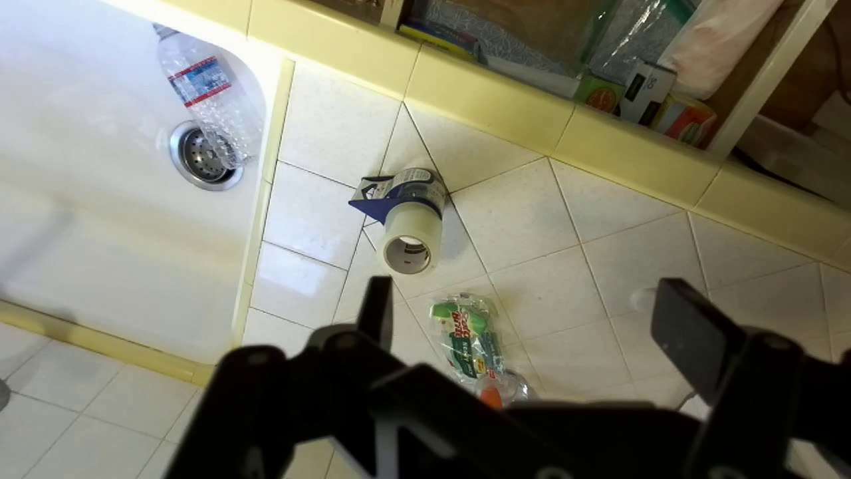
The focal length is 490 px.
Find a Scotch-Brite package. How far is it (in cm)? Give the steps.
Pixel: (462, 311)
Opposite edges: (439, 342), (494, 332)
Size in pixels = sqrt((494 - 439)^2 + (342 - 332)^2) = 56 px
Real size: about 6.9 cm
Distance from the camera = focal length * real size / size in pixels = 490 * 6.9 / 56 = 60.4 cm
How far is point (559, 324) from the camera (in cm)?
58.5
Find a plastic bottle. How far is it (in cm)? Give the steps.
Pixel: (202, 78)
Opposite edges: (184, 103), (232, 73)
Size in pixels = sqrt((232 - 184)^2 + (103 - 73)^2) = 57 px
Real size: about 7.3 cm
Distance from the camera = focal length * real size / size in pixels = 490 * 7.3 / 57 = 62.8 cm
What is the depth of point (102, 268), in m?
0.776
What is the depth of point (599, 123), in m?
0.456
